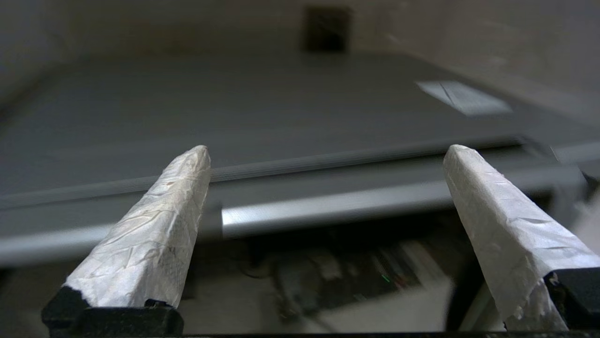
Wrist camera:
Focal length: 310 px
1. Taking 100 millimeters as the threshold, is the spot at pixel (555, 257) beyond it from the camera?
No
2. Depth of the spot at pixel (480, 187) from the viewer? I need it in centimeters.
9.2 centimeters
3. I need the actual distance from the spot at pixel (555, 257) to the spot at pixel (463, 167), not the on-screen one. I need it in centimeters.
3.9 centimeters
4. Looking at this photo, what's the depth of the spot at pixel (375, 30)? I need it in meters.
0.621 meters
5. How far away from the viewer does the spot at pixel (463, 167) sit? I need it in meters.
0.102 meters
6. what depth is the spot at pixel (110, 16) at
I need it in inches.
19.9 inches
